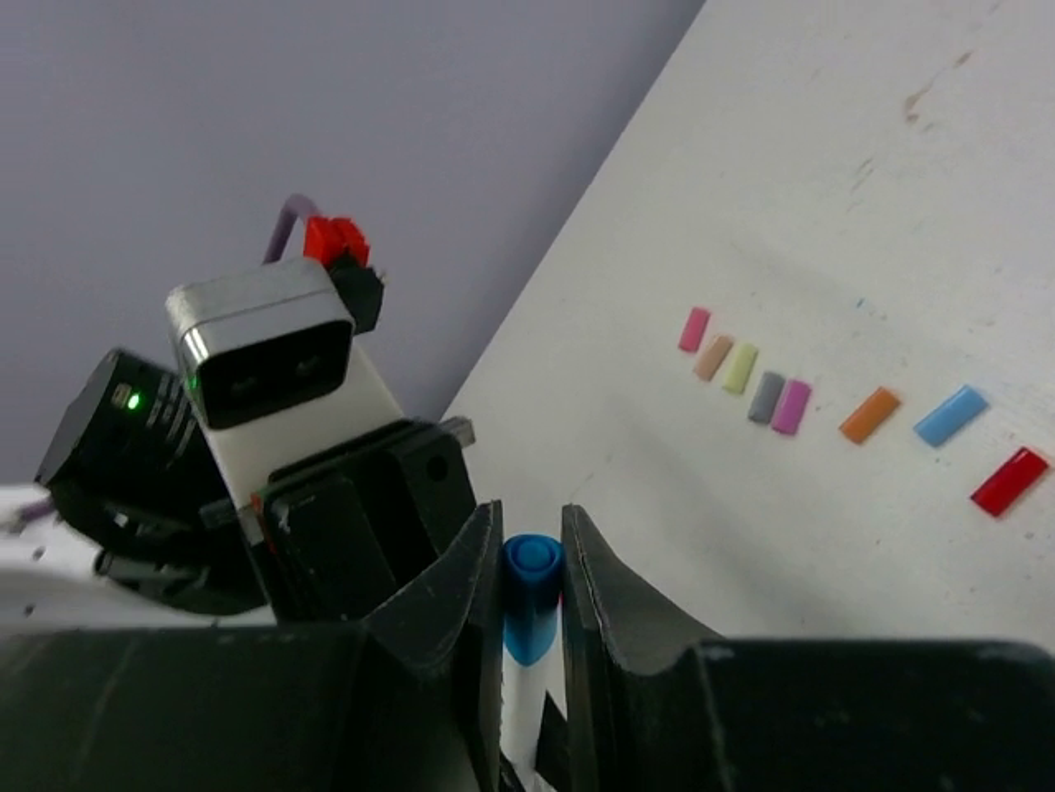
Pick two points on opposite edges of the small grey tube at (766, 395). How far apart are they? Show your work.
Actual span ≈ 3.0 cm
Edge pixels: (756, 421), (775, 374)
Span in the image = √((775 - 756)² + (421 - 374)²) = 51 px
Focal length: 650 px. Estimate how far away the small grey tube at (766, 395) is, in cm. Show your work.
Distance = focal length × actual span / span in the image = 650 × 3.0 / 51 = 38.2 cm
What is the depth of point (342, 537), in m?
0.182
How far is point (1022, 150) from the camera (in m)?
0.318
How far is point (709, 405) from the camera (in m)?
0.422
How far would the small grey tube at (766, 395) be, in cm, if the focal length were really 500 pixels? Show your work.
Distance = focal length × actual span / span in the image = 500 × 3.0 / 51 = 29.4 cm
